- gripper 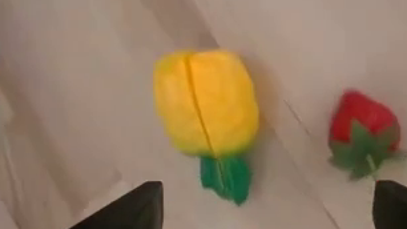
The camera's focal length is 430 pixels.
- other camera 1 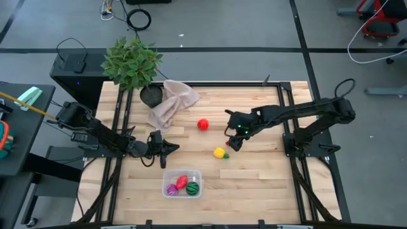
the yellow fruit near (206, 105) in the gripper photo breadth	4.4 centimeters
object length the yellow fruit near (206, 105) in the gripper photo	6.8 centimeters
